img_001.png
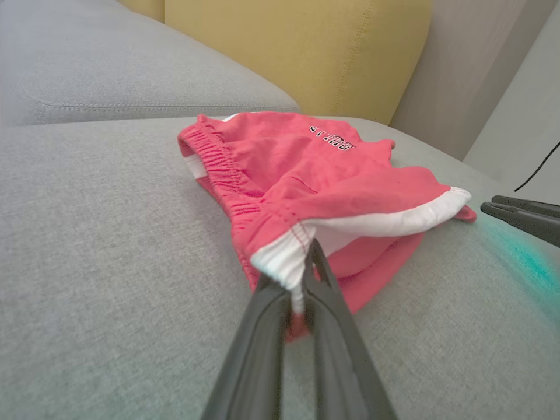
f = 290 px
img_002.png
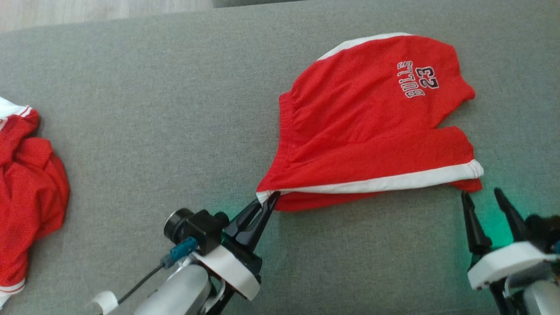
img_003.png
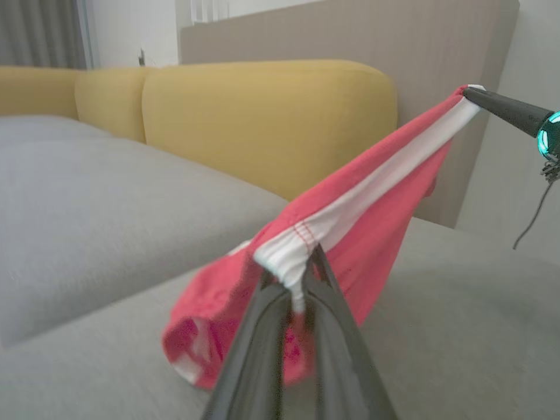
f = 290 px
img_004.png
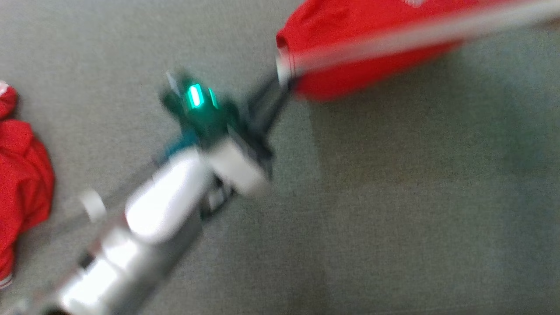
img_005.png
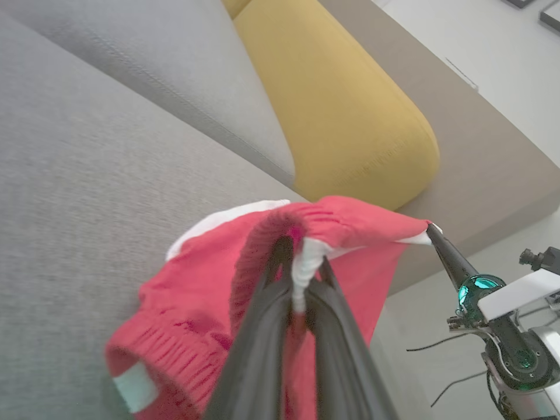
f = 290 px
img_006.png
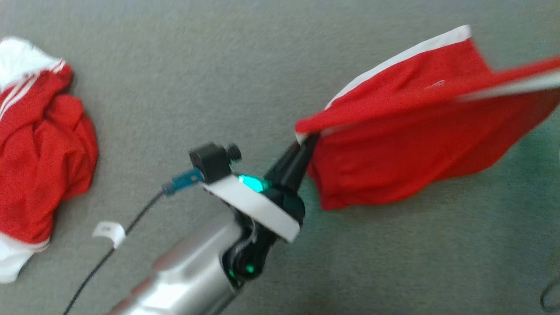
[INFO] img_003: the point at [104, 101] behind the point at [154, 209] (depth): 111 centimeters
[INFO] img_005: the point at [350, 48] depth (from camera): 84 centimeters
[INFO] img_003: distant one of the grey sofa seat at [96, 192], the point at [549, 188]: the point at [549, 188]
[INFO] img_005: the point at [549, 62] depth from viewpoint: 97 centimeters
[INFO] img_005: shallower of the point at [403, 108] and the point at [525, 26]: the point at [403, 108]
